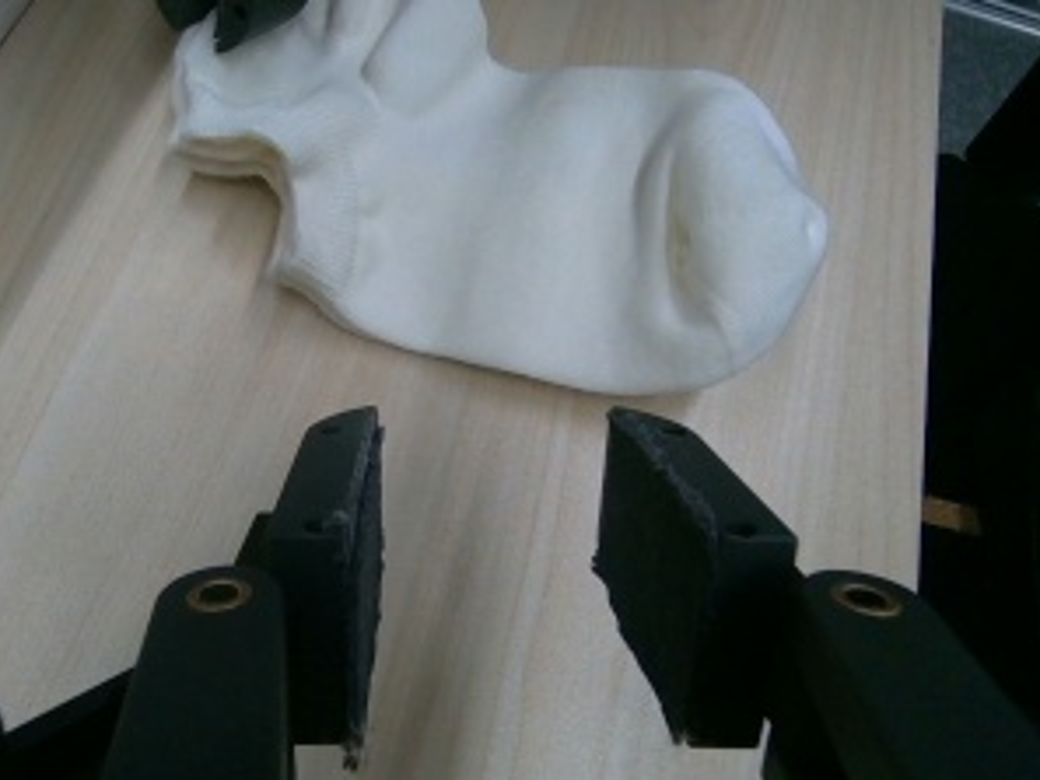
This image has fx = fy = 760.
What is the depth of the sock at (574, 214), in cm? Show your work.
Actual size: about 15.0 cm
Endpoints: (175, 95), (805, 284)
Size in the image = sqrt((805 - 175)^2 + (284 - 95)^2) = 658 px
Depth = focal length * actual size / size in the image = 760 * 15.0 / 658 = 17.3 cm
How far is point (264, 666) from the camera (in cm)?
6.0
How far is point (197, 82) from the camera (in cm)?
18.0
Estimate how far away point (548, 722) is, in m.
0.147
